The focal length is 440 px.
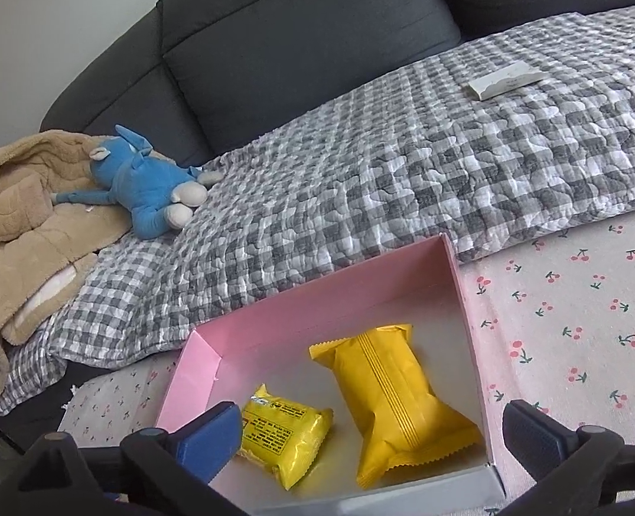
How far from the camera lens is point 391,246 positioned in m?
0.374

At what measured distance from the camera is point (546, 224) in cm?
31.1

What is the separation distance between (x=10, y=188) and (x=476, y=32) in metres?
1.020

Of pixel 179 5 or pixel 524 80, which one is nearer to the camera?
pixel 524 80

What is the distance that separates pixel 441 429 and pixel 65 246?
2.618ft

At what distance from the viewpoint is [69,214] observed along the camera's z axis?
0.847 m

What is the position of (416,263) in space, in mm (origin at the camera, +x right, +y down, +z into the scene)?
(78, 4, 341)

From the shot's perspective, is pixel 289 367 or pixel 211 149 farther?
pixel 211 149

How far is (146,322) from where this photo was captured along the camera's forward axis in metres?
0.514

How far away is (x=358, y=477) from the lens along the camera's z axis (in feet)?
0.737

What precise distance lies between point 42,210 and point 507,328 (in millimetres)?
937

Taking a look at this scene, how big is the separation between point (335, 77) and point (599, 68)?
1.681ft

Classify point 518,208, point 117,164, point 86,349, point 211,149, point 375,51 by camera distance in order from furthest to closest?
point 211,149 → point 117,164 → point 375,51 → point 86,349 → point 518,208

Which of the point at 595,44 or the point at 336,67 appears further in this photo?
the point at 336,67

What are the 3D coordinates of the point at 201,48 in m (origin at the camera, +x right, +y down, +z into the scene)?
(-0.257, -0.449, 0.842)

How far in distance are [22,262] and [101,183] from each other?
239 mm

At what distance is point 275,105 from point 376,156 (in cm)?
46.2

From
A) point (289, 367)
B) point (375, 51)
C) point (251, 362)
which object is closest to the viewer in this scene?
point (289, 367)

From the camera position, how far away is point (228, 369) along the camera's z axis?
1.334ft

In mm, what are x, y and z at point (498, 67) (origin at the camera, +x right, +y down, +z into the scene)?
(228, -258, 505)

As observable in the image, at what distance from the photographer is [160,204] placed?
762 millimetres

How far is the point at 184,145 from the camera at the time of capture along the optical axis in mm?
930

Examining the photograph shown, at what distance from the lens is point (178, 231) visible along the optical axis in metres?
0.770
